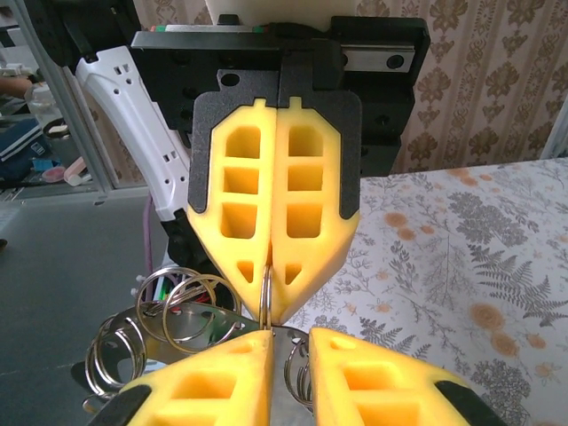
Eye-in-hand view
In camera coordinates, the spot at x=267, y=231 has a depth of 10 cm.
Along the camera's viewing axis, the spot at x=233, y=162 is 10 cm out.
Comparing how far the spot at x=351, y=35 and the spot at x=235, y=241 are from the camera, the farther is the spot at x=351, y=35.
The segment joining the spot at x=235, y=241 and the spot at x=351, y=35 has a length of 9 cm.
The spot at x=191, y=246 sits 41 cm from the camera.
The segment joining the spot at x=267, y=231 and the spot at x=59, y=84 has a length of 69 cm.
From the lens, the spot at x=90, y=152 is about 70 cm away.
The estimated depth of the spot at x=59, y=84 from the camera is 61 cm.
